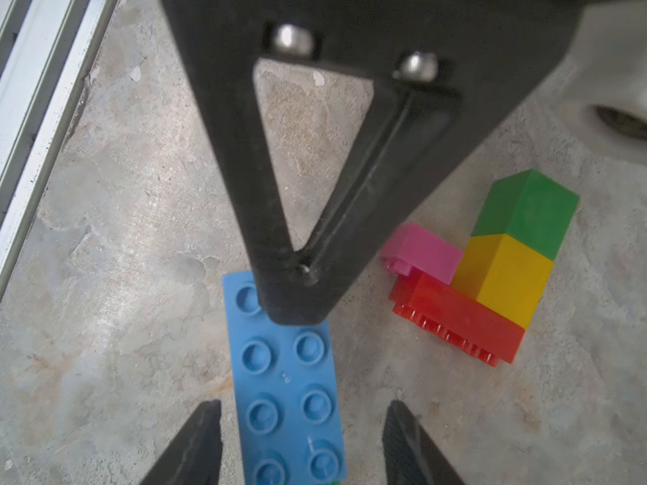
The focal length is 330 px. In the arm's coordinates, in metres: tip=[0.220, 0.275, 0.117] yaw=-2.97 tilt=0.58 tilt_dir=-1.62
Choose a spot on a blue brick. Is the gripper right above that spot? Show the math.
Blue brick: at (285, 384)
Where the gripper would land: (302, 413)
Offset right in the picture ~ -0.005 m
Offset up in the picture ~ 0.007 m
Picture right, in the arm's axes = (cos(yaw), sin(yaw)) = (cos(-2.97), sin(-2.97)) = (-0.985, -0.171)
Picture up, in the arm's axes = (-sin(yaw), cos(yaw)) = (0.171, -0.985)
Move = offset right * picture right + offset up * picture up = -0.005 * (-0.985, -0.171) + 0.007 * (0.171, -0.985) = (0.006, -0.006) m
New position = tip + move = (0.220, 0.275) + (0.006, -0.006) = (0.226, 0.269) m
Distance to move = sqrt(0.006**2 + (-0.006)**2) = 0.008 m
Lined up (within 0.02 m)? 0.008 < 0.02, so yes
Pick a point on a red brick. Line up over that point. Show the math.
Red brick: at (454, 322)
Where the gripper would land: (302, 413)
Offset right in the picture ~ 0.092 m
Offset up in the picture ~ 0.010 m
Picture right, in the arm's axes = (cos(yaw), sin(yaw)) = (cos(-2.97), sin(-2.97)) = (-0.985, -0.171)
Picture up, in the arm's axes = (-sin(yaw), cos(yaw)) = (0.171, -0.985)
Move = offset right * picture right + offset up * picture up = 0.092 * (-0.985, -0.171) + 0.010 * (0.171, -0.985) = (-0.089, -0.026) m
New position = tip + move = (0.220, 0.275) + (-0.089, -0.026) = (0.131, 0.249) m
Distance to move = sqrt((-0.089)**2 + (-0.026)**2) = 0.093 m
Lined up before moving (within 0.02 m)? 0.093 >= 0.02, so no
